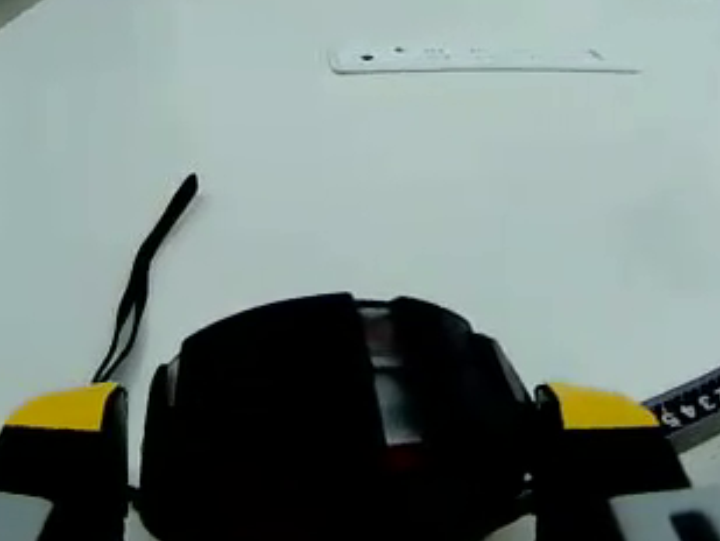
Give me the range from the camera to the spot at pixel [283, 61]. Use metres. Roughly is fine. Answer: 0.37 metres
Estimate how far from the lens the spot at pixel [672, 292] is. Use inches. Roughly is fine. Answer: 8 inches
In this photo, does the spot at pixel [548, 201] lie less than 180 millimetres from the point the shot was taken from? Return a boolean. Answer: false
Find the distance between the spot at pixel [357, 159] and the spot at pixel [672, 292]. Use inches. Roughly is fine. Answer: 7 inches
